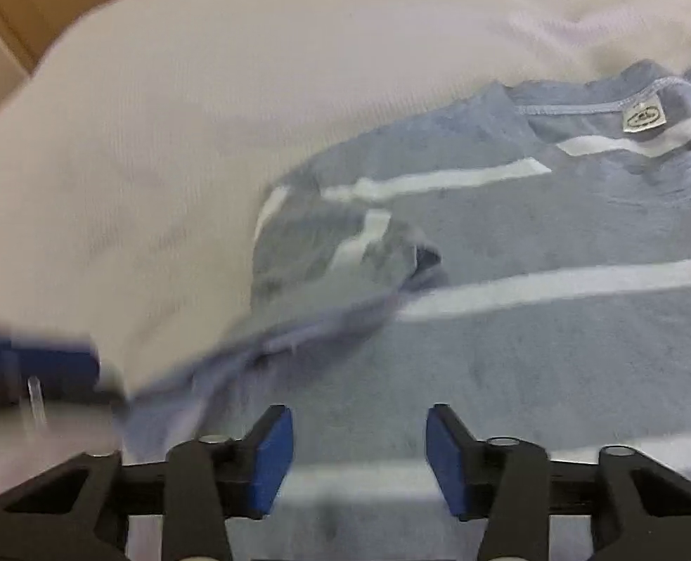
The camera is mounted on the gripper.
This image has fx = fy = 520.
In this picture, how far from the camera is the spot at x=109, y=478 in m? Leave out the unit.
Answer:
0.078
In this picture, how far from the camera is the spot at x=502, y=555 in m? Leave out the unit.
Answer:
0.058
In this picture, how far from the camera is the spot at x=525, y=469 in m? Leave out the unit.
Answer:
0.084
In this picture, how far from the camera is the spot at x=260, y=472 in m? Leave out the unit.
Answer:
0.096
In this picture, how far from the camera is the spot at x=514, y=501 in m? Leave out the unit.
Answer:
0.073
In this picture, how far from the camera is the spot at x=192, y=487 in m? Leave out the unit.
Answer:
0.079
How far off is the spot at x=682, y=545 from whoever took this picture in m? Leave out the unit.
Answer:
0.051
